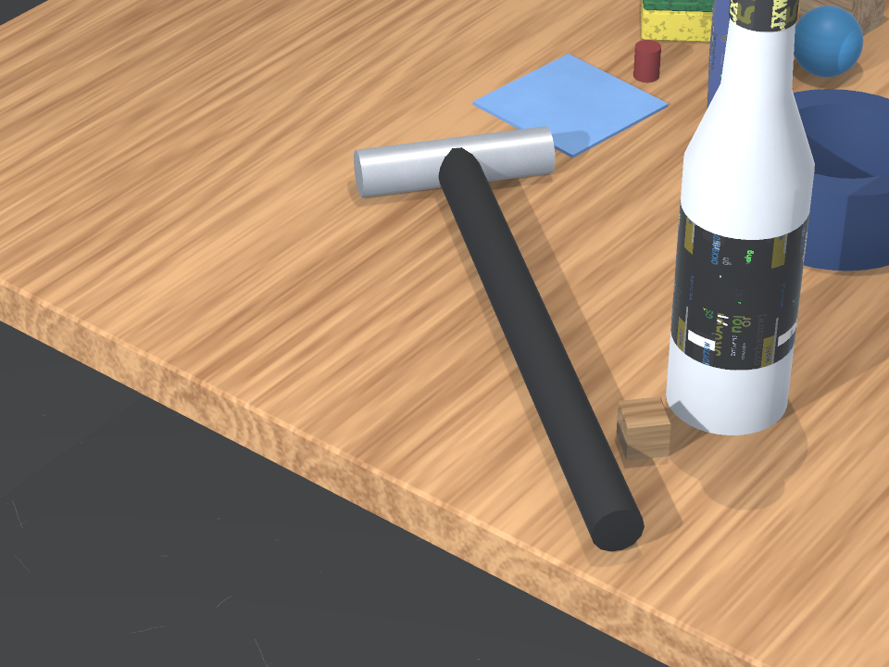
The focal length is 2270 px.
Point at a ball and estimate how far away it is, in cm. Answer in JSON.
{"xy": [827, 41], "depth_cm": 134.6}
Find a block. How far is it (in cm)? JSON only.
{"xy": [644, 428], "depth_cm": 107.5}
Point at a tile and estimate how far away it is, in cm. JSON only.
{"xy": [571, 104], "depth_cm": 134.6}
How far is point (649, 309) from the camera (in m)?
1.184
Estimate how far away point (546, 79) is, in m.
1.369
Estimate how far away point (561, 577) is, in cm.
103.2
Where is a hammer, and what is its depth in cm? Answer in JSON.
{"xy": [517, 302], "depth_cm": 114.7}
